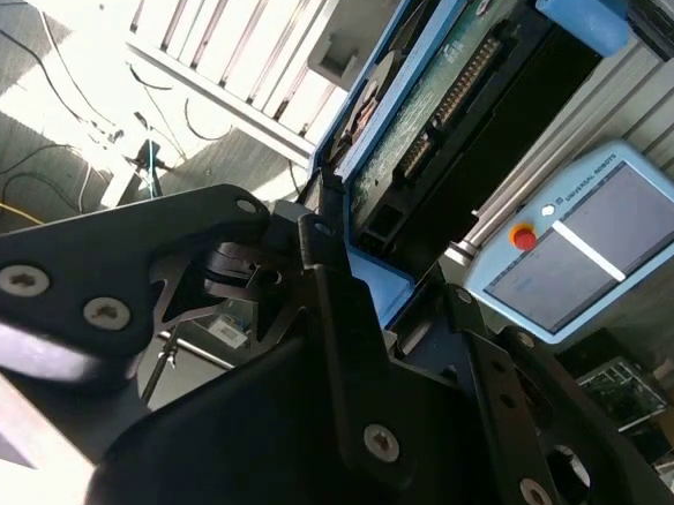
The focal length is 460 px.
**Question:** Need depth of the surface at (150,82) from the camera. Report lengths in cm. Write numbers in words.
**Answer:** One hundred forty-one centimetres.

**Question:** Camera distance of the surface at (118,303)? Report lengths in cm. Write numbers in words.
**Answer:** Seven centimetres.

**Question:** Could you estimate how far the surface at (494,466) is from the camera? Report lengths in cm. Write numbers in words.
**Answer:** Seven centimetres.

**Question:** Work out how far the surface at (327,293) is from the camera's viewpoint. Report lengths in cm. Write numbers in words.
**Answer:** Nine centimetres.

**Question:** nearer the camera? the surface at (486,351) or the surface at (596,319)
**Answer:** The surface at (486,351).

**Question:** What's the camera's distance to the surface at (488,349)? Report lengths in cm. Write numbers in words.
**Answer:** Ten centimetres.

